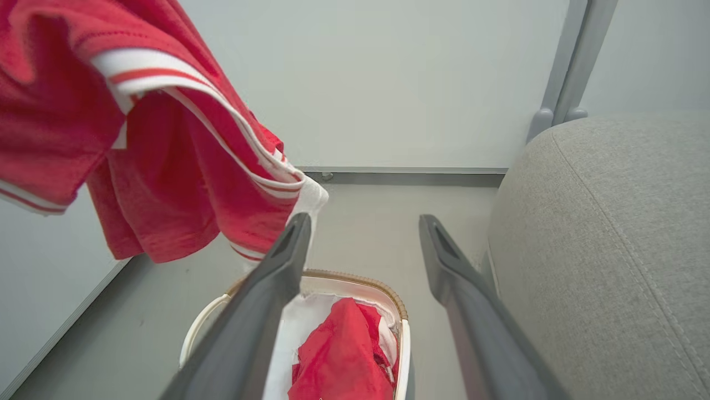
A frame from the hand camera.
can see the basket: Yes
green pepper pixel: Not found
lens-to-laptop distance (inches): Not visible
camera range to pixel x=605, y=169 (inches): 10.5
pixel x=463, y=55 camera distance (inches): 21.5
